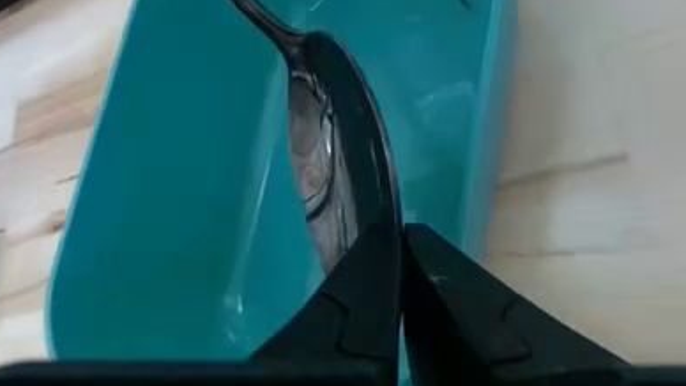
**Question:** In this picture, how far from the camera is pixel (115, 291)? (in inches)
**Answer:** 6.4

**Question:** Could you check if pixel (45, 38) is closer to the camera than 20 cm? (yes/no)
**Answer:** No.

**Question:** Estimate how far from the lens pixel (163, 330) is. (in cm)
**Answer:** 17.1

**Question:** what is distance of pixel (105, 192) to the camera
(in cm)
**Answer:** 15.9

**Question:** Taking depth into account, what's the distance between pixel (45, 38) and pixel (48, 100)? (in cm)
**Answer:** 4.2

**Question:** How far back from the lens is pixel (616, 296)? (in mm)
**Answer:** 141

